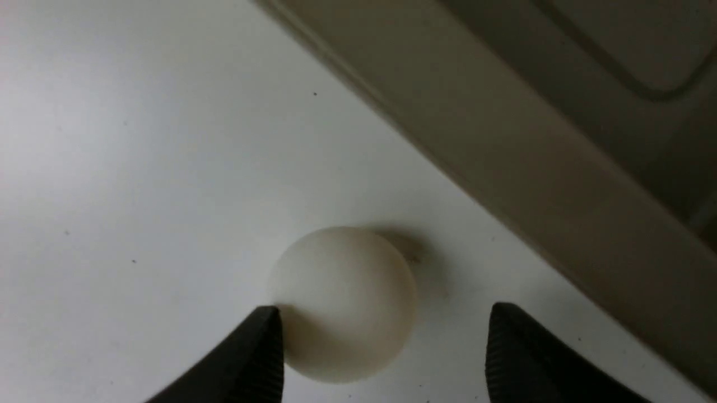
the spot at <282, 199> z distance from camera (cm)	16
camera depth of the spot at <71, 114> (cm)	15
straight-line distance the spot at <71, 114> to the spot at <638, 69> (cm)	17
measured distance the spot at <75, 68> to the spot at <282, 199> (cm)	7
